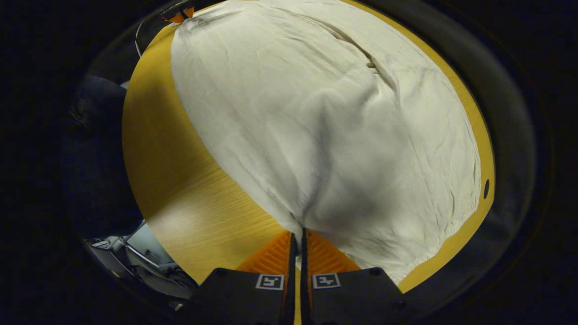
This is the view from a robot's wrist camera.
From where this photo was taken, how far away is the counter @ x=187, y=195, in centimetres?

14.3 cm

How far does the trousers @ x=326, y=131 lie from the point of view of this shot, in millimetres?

133 mm

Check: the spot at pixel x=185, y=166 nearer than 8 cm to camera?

no

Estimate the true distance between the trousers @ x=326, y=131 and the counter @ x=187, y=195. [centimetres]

16.0 cm

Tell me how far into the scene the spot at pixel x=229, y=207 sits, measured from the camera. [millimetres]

141 mm

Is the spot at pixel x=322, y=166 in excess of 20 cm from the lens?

no

